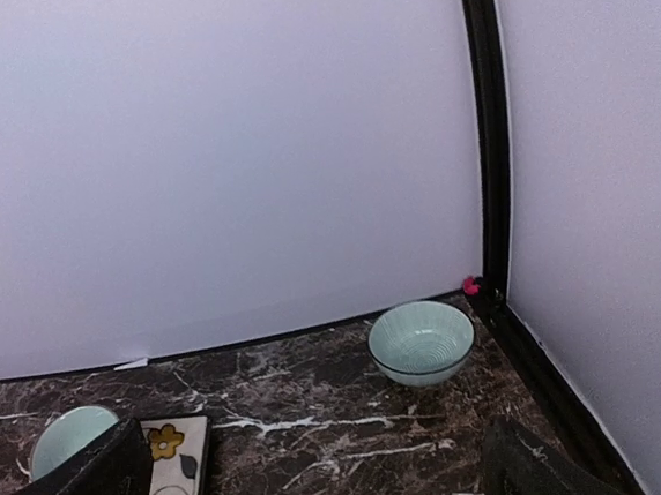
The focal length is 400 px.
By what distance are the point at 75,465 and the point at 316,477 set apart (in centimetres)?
32.1

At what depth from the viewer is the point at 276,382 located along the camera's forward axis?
454 millimetres

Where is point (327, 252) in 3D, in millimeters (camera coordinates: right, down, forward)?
(-4, 6, 516)

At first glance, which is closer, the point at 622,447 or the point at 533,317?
the point at 622,447

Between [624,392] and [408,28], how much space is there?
1.503 ft

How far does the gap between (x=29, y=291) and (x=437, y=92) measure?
0.642m

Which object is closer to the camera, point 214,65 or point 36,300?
point 214,65

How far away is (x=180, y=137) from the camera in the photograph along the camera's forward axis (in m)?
0.428

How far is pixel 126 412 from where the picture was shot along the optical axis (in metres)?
0.436

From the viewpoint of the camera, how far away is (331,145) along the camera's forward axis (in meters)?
0.457

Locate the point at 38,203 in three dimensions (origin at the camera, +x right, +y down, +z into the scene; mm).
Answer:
(-392, -58, 430)

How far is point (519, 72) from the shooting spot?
0.387m

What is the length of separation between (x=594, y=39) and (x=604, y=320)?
10.44 inches

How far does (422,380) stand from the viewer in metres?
0.360

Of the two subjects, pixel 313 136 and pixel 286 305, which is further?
pixel 286 305

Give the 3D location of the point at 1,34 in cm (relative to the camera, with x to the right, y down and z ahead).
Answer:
(-41.2, -27.0, 32.6)

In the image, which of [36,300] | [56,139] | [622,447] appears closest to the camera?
[622,447]

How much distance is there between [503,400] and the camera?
0.364 metres

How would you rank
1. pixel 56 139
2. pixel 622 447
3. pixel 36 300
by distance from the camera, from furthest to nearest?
pixel 36 300 → pixel 56 139 → pixel 622 447

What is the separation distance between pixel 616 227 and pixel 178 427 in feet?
1.607

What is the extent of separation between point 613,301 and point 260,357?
1.377 ft

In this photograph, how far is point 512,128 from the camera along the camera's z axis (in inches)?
17.37

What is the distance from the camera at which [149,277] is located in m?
0.498
